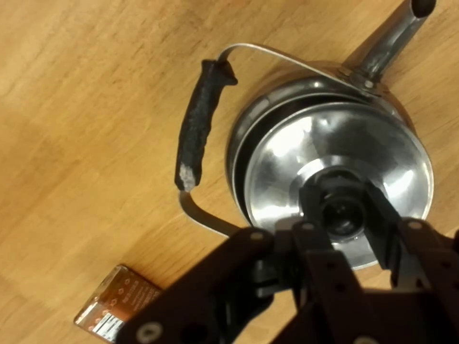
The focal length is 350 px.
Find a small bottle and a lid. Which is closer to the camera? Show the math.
Small bottle: pixel (125, 293), depth ≈ 28.6 cm
Lid: pixel (337, 135), depth ≈ 16.4 cm
Compare the depths: 16.4 < 28.6
Closer to the camera: lid
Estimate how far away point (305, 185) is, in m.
0.168
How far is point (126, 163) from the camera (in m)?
0.268
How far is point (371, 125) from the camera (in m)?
0.163
